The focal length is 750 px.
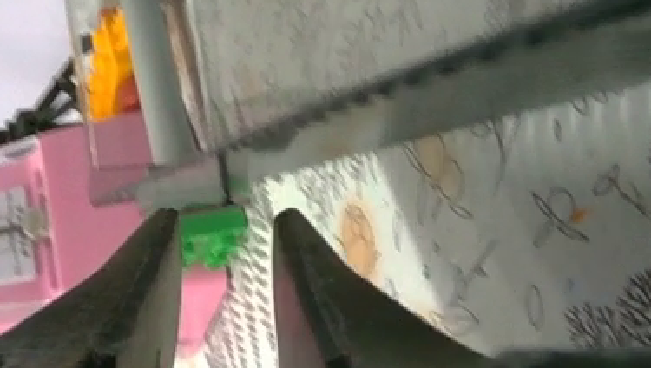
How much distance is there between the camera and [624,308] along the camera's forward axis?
0.117m

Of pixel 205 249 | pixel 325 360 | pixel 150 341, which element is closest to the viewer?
pixel 325 360

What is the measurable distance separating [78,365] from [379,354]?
0.099 ft

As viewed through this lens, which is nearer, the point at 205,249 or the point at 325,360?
the point at 325,360

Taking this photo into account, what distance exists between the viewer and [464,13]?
5.55 inches

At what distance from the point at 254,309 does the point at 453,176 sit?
0.467 feet

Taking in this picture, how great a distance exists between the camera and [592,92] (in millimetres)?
116

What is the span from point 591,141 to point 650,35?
0.020m

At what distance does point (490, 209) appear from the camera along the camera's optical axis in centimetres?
14.2

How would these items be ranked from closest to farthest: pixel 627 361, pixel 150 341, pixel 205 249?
pixel 627 361 < pixel 150 341 < pixel 205 249

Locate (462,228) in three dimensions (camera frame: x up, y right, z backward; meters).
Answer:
(-0.008, 0.026, -0.151)

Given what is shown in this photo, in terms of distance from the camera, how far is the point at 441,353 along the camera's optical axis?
80 mm

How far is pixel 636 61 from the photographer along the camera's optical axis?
0.107 m

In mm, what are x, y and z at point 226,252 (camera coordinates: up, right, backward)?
(-26, -38, -284)

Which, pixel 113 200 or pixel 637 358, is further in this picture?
pixel 113 200

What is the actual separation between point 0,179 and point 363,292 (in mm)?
242

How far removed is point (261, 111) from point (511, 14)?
127 millimetres

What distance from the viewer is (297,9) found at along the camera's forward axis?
20.7cm

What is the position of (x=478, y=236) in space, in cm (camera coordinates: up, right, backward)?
(-1.0, 2.8, -14.7)

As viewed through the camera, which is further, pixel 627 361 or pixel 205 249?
pixel 205 249

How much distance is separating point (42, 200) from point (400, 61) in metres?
0.192

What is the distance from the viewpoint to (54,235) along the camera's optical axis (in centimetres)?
28.8

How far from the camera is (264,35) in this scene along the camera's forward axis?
0.760 feet
